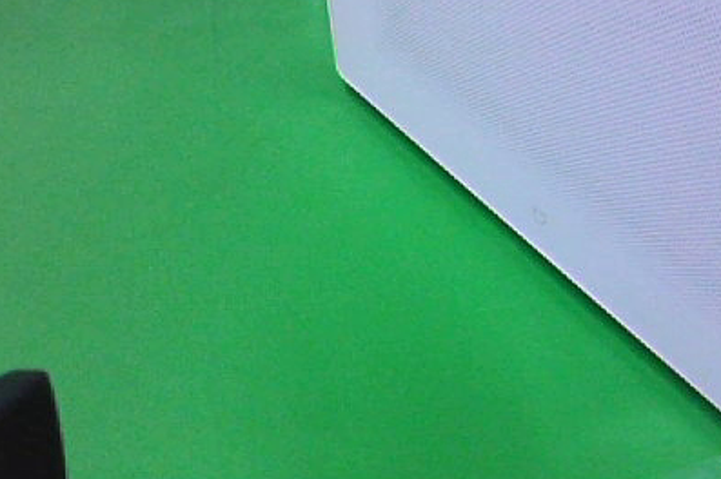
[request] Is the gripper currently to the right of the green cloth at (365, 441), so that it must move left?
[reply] Yes
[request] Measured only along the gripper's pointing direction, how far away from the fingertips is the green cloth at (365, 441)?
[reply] Estimated 9.0 in.
